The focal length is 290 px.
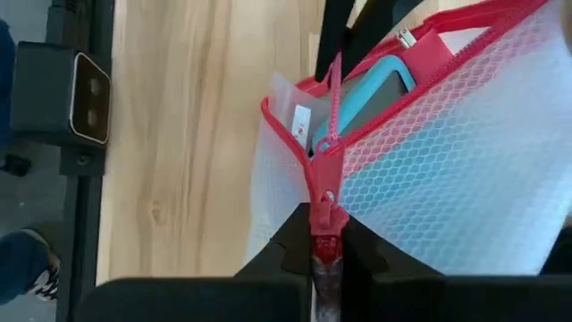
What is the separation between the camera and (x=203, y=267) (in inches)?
7.87

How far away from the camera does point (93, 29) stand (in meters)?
0.19

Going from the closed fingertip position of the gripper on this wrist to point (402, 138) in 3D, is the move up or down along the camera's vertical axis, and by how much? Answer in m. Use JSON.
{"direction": "up", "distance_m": 0.030}

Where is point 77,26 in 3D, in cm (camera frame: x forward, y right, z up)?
(16.7, -12.3, 8.0)

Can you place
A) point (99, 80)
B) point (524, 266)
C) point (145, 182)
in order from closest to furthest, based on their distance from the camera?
1. point (524, 266)
2. point (99, 80)
3. point (145, 182)

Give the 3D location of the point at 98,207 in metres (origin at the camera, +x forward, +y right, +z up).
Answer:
(0.186, -0.123, -0.028)

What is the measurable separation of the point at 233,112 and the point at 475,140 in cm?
15.1

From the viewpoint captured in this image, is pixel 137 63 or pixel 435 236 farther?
pixel 137 63

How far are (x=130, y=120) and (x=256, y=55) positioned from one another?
0.333ft

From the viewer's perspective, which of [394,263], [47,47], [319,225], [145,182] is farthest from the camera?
[145,182]

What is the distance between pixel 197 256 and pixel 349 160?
12.8cm

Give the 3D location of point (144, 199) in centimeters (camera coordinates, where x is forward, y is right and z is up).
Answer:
(19.3, -9.6, -2.5)

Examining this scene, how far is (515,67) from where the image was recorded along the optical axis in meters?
0.12

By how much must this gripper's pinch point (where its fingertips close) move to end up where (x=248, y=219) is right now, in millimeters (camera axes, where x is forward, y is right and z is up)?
(101, -39, -22)

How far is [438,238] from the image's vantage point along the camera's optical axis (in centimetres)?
12.1

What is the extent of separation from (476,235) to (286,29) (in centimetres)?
18.9

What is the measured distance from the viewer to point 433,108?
0.14m

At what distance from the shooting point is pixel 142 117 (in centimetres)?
19.6

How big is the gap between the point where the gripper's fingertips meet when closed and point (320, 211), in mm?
18

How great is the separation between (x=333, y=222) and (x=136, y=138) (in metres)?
0.16

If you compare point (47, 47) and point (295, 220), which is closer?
point (295, 220)

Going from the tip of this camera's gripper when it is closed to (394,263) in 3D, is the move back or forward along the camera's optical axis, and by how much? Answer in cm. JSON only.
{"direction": "back", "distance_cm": 4.7}

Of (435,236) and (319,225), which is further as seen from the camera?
(435,236)

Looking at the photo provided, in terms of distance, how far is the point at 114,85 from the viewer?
0.632 feet

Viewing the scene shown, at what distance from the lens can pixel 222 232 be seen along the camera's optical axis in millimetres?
205

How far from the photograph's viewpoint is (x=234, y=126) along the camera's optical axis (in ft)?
0.69

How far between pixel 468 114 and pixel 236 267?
0.561 ft
